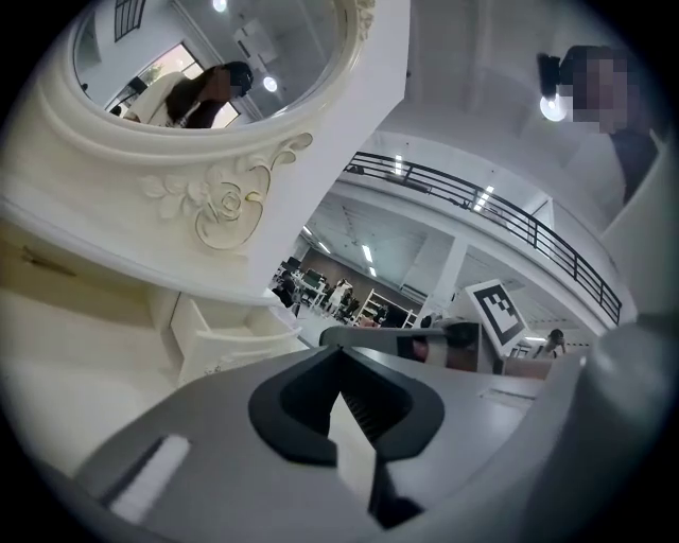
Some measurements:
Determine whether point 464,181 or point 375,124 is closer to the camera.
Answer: point 375,124
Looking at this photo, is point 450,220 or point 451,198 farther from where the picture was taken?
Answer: point 451,198
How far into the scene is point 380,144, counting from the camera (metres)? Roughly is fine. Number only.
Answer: 3.9
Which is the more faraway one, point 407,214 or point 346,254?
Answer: point 346,254
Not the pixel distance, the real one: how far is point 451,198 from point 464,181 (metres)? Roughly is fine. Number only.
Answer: 0.5
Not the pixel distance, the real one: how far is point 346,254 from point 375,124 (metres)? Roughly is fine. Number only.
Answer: 4.5
